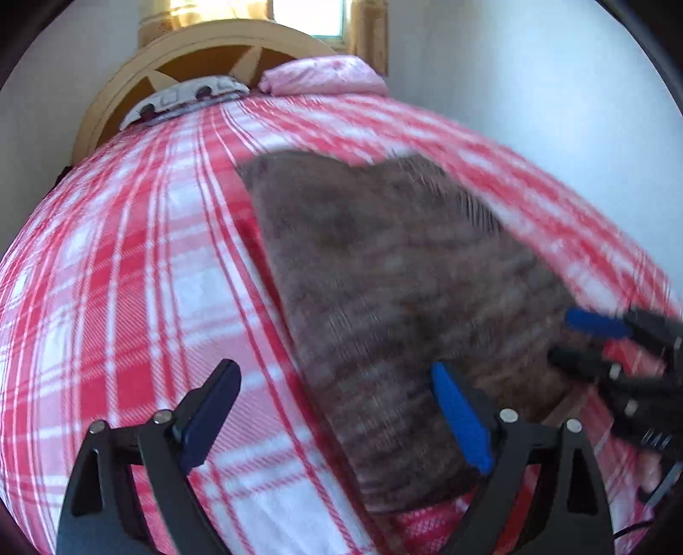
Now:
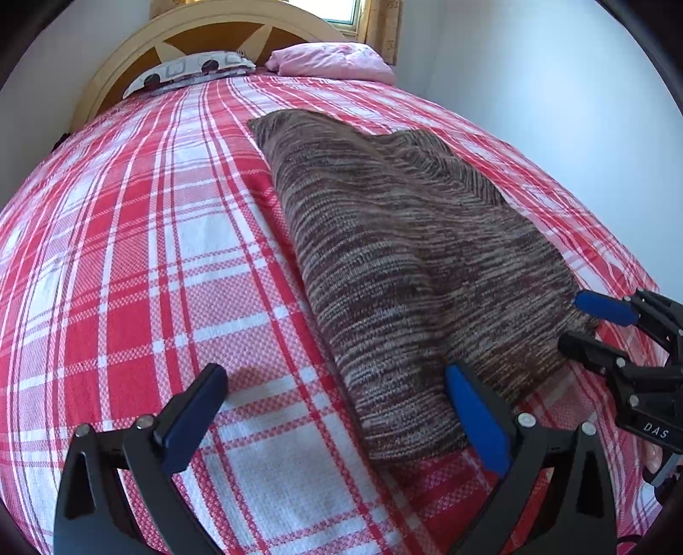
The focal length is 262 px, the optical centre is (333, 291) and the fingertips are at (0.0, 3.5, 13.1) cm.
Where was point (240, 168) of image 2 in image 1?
[232, 213]
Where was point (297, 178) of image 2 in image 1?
[281, 235]
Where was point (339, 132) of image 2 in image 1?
[325, 173]
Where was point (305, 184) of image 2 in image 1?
[289, 242]
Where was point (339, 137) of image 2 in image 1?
[324, 181]
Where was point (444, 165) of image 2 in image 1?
[437, 195]
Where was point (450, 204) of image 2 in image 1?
[443, 240]
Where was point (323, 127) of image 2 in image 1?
[308, 171]
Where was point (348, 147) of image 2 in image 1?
[333, 191]
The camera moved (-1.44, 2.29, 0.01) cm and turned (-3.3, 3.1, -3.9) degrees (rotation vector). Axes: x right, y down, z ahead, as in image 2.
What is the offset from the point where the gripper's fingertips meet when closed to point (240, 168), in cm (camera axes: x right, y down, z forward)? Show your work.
Same point in image 1: (232, 213)
Lens distortion: too large to triangulate
Depth by eye ≈ 23.2 cm
Right of the camera ≈ -9.5 cm
Down from the camera ≈ -12.4 cm
Offset = (right, down, depth) - fingertips = (-9.5, -12.4, 23.2) - (0.0, 3.5, 13.1) = (-9.5, -15.9, 10.1) cm
Would closing now pinch that exact spot? no
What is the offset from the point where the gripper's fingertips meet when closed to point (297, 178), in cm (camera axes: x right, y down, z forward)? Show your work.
Same point in image 1: (281, 235)
Lens distortion: too large to triangulate
Depth by eye ≈ 14.5 cm
Right of the camera ≈ -2.2 cm
Down from the camera ≈ -6.7 cm
Offset = (right, down, depth) - fingertips = (-2.2, -6.7, 14.5) - (0.0, 3.5, 13.1) = (-2.2, -10.2, 1.4) cm
Would closing now pinch that exact spot? no
